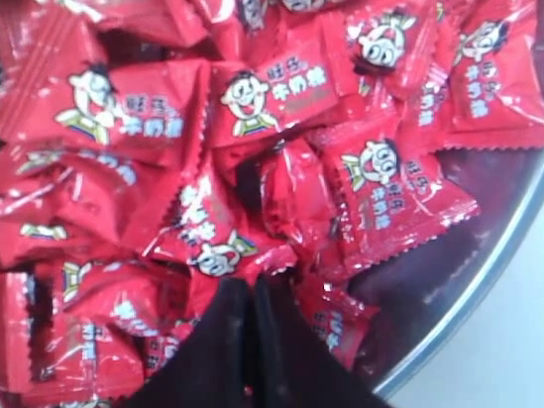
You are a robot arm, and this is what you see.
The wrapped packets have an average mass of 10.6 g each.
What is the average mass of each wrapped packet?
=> 10.6 g
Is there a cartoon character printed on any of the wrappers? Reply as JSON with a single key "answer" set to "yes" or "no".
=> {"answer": "yes"}
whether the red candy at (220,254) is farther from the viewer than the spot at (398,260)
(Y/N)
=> N
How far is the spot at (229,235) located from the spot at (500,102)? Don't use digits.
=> Eight centimetres
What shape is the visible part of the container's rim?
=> A curved arc
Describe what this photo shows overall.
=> A pile of small, shiny red wrapped packets, each printed with a cartoon character and white lettering, fills most of the view. They sit in a container with a curved rim, with a pale surface outside it on the right. Dark gripper fingers reach in from the bottom edge.
